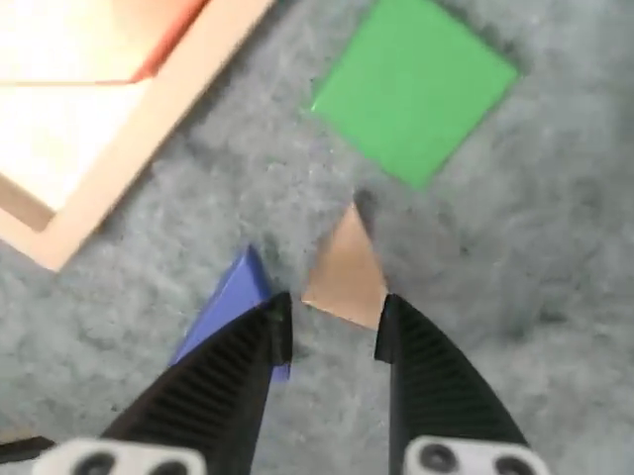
depth from camera for pixel (x=160, y=123) Answer: Its depth is about 4.3 inches.
nearer the camera? pixel (x=617, y=302) or pixel (x=574, y=134) Answer: Pixel (x=574, y=134) is the nearer one.
How far from the camera would you say pixel (x=57, y=313) is? Answer: Looks like 5.8 inches.
i need the depth for pixel (x=349, y=273) Answer: Maybe 5.2 inches.
Distance of pixel (x=502, y=291) from the lens? Answer: That's 5.4 inches.
How far do you reckon pixel (x=160, y=123) is from pixel (x=265, y=248)? Answer: It's about 1.8 inches.
For this image, determine the depth of pixel (x=265, y=248). Answer: It's about 5.3 inches away.
